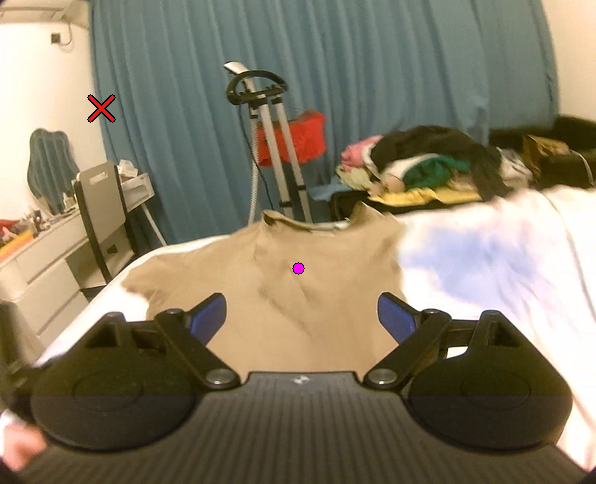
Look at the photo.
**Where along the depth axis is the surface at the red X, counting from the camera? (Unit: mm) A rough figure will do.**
1480 mm

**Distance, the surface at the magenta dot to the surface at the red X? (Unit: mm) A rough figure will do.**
2059 mm

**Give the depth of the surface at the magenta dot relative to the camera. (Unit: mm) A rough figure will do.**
419 mm

